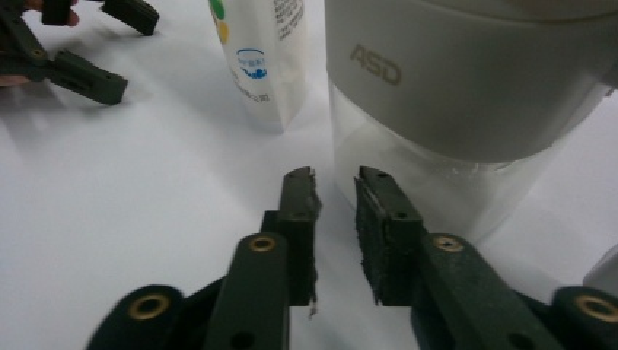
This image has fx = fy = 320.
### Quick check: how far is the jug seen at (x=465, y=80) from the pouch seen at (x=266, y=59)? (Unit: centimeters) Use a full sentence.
The jug seen at (x=465, y=80) and the pouch seen at (x=266, y=59) are 10.4 centimeters apart.

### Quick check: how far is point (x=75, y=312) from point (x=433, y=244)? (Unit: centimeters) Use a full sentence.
Point (x=75, y=312) and point (x=433, y=244) are 15.1 centimeters apart.

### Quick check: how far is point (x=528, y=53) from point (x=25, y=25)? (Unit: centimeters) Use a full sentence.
Point (x=528, y=53) and point (x=25, y=25) are 25.4 centimeters apart.

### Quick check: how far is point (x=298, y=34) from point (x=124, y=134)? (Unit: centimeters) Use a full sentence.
Point (x=298, y=34) and point (x=124, y=134) are 12.9 centimeters apart.

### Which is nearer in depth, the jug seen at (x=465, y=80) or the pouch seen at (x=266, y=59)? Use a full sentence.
Between the jug seen at (x=465, y=80) and the pouch seen at (x=266, y=59), the one closer to the camera is the jug.

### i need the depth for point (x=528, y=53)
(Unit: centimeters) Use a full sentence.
Point (x=528, y=53) is at a depth of 7.1 centimeters.

